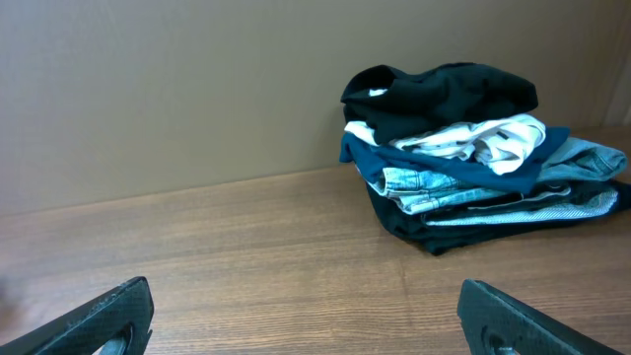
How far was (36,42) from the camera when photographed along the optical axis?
530 mm

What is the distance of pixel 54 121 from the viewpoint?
0.597 meters

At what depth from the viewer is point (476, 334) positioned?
87 mm

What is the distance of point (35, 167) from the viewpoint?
646mm

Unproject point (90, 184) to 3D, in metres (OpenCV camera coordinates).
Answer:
(-0.466, 0.017, 0.665)

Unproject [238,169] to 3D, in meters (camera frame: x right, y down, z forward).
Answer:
(-0.149, -0.015, 0.642)

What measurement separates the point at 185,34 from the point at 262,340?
0.472 meters

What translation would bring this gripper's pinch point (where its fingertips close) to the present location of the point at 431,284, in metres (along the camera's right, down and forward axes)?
(0.123, 0.077, 0.234)

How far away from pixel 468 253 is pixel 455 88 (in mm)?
198

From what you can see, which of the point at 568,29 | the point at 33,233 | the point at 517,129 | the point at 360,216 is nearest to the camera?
the point at 517,129

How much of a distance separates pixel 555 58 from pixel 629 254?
0.358 meters

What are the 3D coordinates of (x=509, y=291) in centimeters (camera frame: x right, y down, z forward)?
(18.8, 11.0, 30.4)

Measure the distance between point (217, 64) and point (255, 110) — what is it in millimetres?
100

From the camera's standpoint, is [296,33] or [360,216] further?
[296,33]

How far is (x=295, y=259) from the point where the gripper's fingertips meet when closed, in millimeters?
317

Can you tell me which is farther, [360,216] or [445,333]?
[360,216]

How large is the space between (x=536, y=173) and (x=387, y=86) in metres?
0.221

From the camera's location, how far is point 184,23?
0.510 m

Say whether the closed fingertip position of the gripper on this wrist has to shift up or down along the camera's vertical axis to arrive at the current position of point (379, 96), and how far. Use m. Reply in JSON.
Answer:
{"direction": "up", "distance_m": 0.135}

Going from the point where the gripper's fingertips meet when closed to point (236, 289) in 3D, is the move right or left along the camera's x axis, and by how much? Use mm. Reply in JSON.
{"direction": "left", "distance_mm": 89}

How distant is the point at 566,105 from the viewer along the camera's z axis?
568 mm

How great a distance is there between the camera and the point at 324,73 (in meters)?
0.546

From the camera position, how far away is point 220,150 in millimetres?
622

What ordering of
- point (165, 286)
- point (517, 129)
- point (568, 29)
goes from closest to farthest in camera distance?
point (517, 129), point (165, 286), point (568, 29)

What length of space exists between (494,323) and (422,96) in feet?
1.147

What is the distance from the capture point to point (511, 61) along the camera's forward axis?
0.532 meters

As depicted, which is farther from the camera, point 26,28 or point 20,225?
point 20,225
